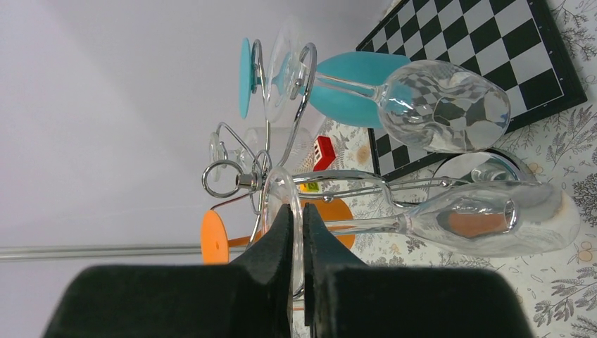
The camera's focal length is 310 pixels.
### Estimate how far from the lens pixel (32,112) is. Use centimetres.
59.2 centimetres

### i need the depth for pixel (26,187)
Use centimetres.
71.1 centimetres

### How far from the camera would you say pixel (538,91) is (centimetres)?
34.2 centimetres

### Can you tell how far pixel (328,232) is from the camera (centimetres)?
10.3 centimetres

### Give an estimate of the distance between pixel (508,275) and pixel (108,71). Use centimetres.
73.4 centimetres

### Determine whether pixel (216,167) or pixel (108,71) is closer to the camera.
Pixel (216,167)

